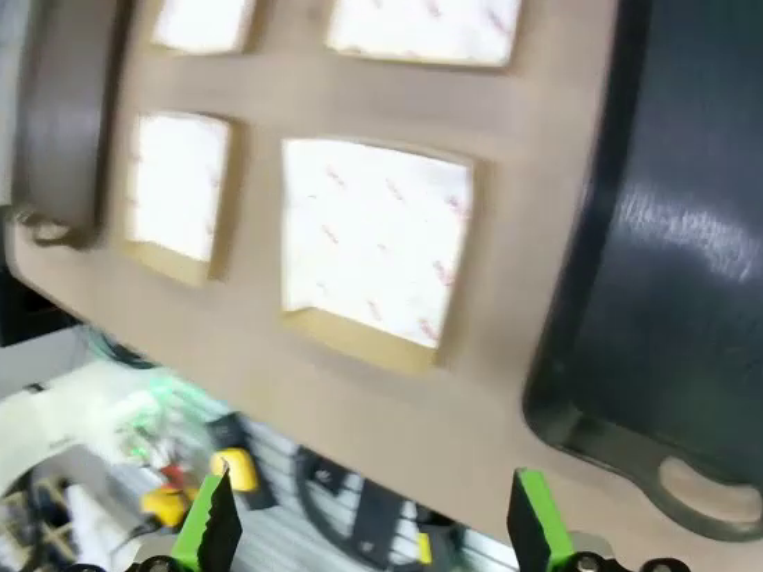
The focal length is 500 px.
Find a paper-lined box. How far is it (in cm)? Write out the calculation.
Position in the image: (378, 215)
Edges: (353, 354), (382, 147)
Size in the image = sqrt((382 - 353)^2 + (354 - 147)^2) = 209 px
True size ≈ 14.4 cm
Distance = focal length * true size / size in the image = 500 * 14.4 / 209 = 34.4 cm
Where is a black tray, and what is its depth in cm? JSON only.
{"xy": [670, 354], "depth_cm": 26.3}
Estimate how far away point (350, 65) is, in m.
0.326
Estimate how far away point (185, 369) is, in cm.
50.2
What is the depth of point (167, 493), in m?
0.761
